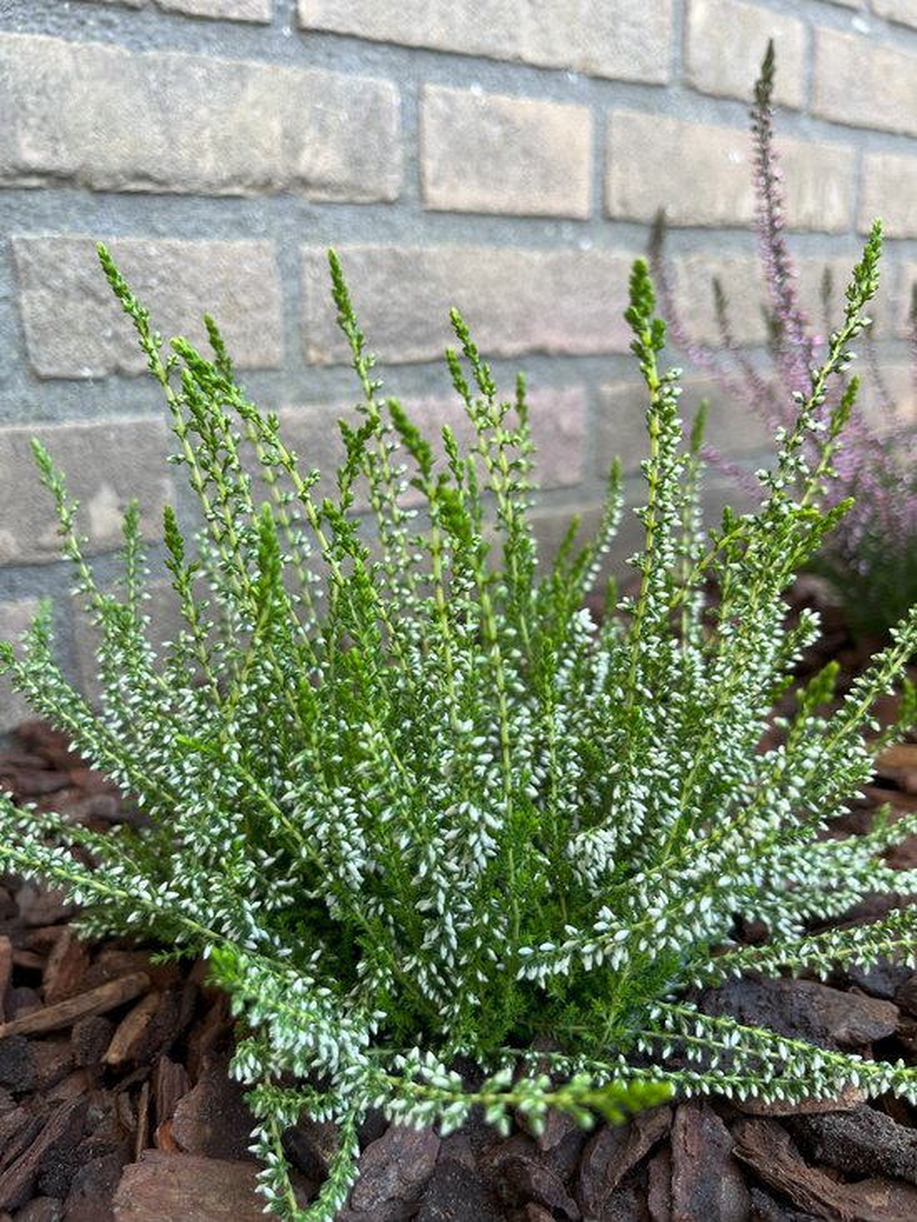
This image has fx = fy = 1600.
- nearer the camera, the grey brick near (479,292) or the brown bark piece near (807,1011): the brown bark piece
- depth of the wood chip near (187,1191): 56 cm
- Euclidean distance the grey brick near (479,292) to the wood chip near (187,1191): 54 cm
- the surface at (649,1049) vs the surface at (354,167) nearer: the surface at (649,1049)
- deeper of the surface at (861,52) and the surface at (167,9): the surface at (861,52)
